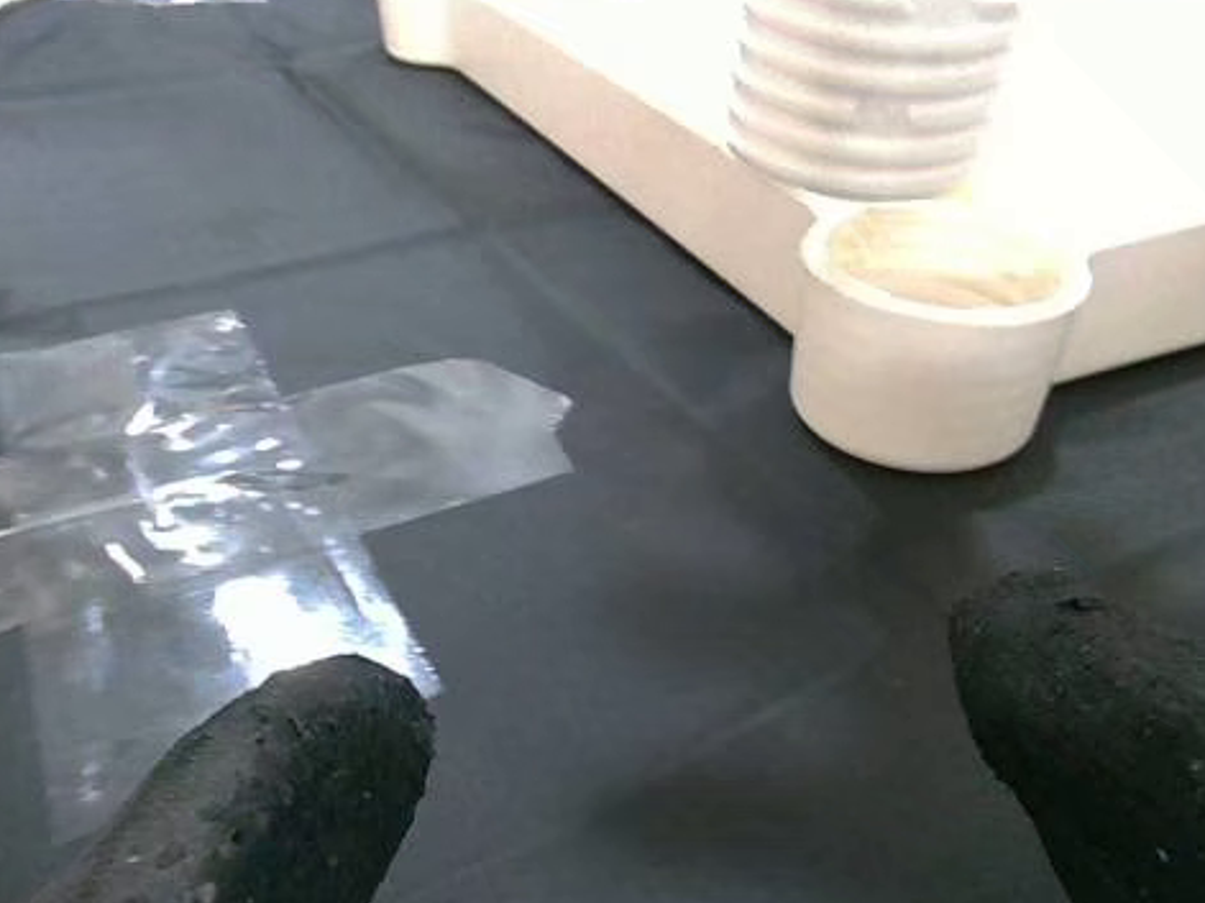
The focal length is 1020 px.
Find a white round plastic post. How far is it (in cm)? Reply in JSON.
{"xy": [937, 313], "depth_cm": 19.7}
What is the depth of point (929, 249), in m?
0.225
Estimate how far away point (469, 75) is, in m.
0.399
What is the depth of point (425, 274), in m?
0.288
